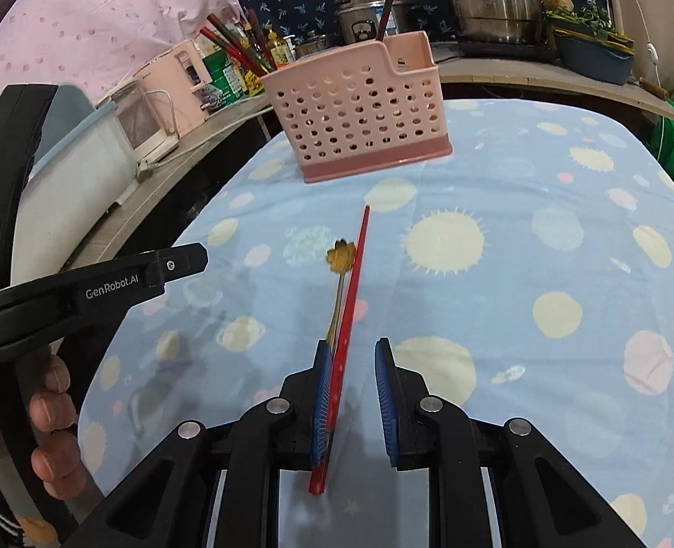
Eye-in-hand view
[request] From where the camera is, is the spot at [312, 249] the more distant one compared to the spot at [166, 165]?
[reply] no
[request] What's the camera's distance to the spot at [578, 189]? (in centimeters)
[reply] Maybe 20.1 cm.
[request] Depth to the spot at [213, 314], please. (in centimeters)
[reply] Roughly 25.1 cm from the viewpoint.
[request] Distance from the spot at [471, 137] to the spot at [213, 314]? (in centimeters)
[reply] Just about 35.9 cm.
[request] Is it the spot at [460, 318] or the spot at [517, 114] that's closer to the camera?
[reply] The spot at [460, 318] sits closer.
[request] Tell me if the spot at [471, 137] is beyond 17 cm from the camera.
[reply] yes
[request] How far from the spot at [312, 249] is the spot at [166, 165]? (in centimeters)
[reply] The distance is about 40.4 cm.
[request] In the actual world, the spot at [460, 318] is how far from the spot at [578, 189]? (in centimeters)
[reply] About 19.1 cm, straight-line.
